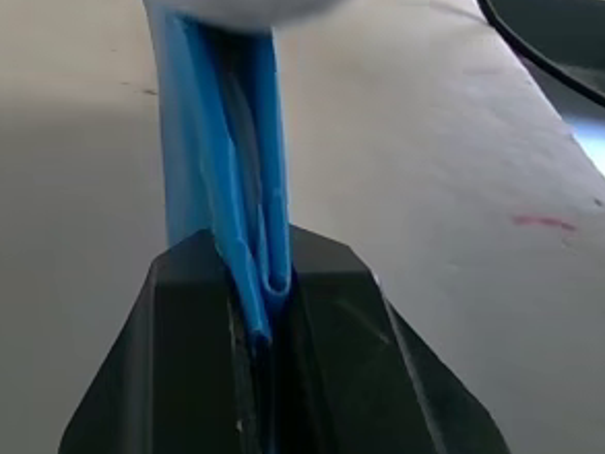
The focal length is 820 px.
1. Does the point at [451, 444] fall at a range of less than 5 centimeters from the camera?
No
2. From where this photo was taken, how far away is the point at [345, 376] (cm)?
About 6.9 centimeters
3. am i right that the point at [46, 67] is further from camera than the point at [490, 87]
No
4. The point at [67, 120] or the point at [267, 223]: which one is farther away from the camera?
The point at [67, 120]
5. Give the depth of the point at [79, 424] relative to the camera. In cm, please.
About 6.5 centimeters
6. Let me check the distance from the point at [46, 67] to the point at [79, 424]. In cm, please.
About 22.3 centimeters
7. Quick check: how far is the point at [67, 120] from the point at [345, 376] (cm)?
About 19.2 centimeters
